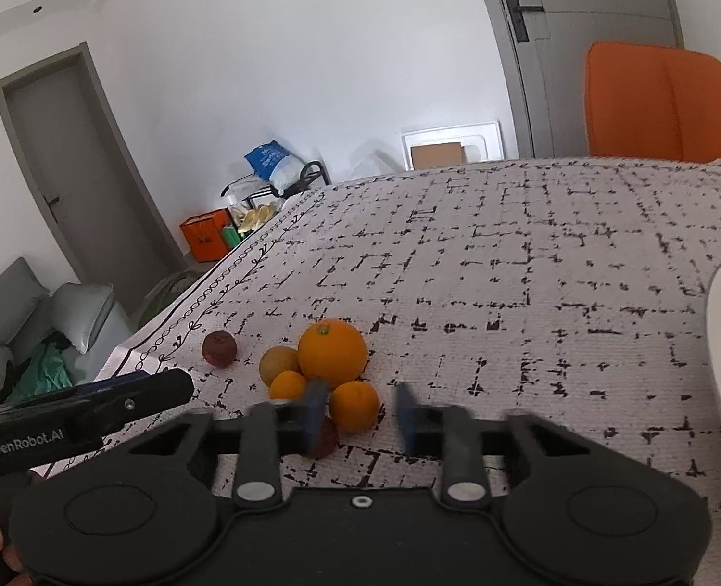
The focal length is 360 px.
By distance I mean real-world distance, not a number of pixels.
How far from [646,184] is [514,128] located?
1.323 meters

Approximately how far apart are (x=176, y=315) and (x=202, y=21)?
2.063 metres

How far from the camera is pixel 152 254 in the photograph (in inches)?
93.89

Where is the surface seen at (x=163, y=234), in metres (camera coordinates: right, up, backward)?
(-1.485, 0.454, -2.403)

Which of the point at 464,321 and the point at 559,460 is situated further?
the point at 464,321

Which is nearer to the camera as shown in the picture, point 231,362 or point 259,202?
point 231,362

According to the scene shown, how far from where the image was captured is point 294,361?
7.85 inches

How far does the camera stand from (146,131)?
209.2cm

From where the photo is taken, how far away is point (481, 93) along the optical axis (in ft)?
4.355

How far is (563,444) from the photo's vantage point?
6.8 centimetres

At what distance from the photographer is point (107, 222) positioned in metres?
2.031

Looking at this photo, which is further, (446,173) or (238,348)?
(446,173)

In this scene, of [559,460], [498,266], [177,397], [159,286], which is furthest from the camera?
[159,286]

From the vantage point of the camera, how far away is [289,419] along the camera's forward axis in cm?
9.5

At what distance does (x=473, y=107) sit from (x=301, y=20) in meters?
0.927

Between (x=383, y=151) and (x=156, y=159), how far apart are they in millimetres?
1717

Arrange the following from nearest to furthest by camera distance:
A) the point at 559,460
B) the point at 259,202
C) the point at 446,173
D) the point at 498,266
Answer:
1. the point at 559,460
2. the point at 498,266
3. the point at 446,173
4. the point at 259,202

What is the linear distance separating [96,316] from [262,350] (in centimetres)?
138.4

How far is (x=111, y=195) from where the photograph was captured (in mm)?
2033

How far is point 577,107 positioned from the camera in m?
1.169

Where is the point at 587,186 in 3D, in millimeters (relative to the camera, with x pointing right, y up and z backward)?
(217, 103, -284)

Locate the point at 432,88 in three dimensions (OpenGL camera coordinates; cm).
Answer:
(31.9, 91.3, -139.6)

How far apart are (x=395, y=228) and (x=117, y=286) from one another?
253.0 cm
